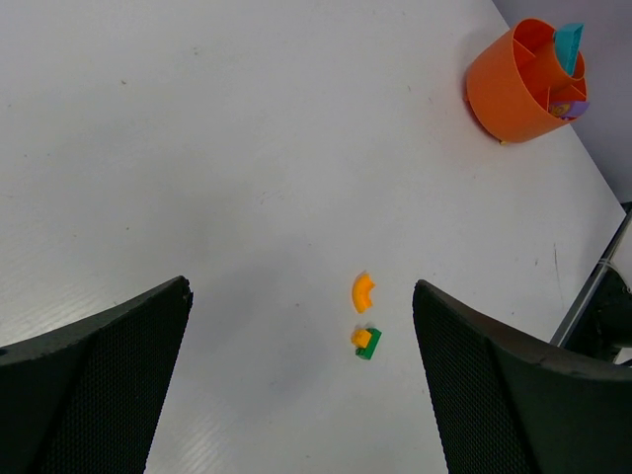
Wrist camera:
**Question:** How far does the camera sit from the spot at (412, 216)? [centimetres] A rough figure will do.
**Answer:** Around 47 centimetres.

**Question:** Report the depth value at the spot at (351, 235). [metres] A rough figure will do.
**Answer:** It's 0.43 metres away.

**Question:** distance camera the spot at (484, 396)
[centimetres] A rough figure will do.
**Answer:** About 9 centimetres from the camera.

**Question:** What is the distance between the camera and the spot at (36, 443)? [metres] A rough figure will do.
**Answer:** About 0.07 metres from the camera.

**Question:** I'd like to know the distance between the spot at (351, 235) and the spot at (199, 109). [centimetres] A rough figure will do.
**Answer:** The distance is about 21 centimetres.

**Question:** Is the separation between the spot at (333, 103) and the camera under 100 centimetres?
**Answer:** Yes

